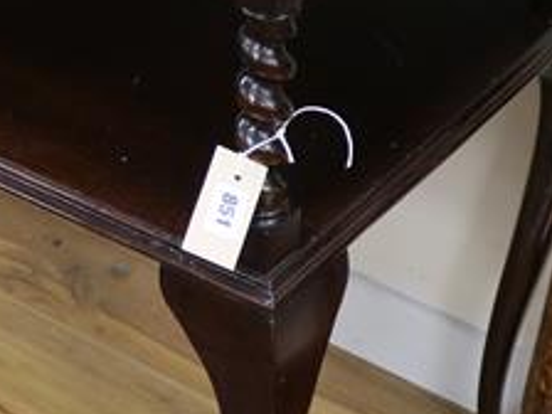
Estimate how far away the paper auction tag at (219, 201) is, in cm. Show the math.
Opposite edges: (244, 153), (206, 262)
Actual span ~ 7.0 cm
Span in the image = sqrt((244 - 206)**2 + (262 - 153)**2) = 115 px
Focal length ~ 1890 px
Depth = focal length * actual span / span in the image = 1890 * 7.0 / 115 = 115.0 cm
